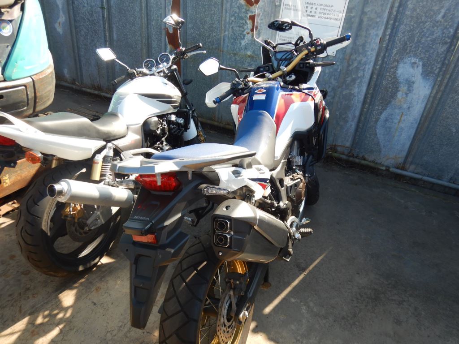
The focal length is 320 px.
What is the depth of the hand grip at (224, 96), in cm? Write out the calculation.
Opposite edges: (213, 103), (235, 88)
True size ≈ 14.5 cm
Size in pixels = √((235 - 213)² + (103 - 88)²) = 27 px
Distance = focal length · true size / size in pixels = 320 · 14.5 / 27 = 171.9 cm
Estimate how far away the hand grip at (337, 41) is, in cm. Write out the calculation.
Opposite edges: (324, 45), (351, 36)
True size ≈ 16.2 cm
Size in pixels = √((351 - 324)² + (45 - 36)²) = 28 px
Distance = focal length · true size / size in pixels = 320 · 16.2 / 28 = 185.1 cm
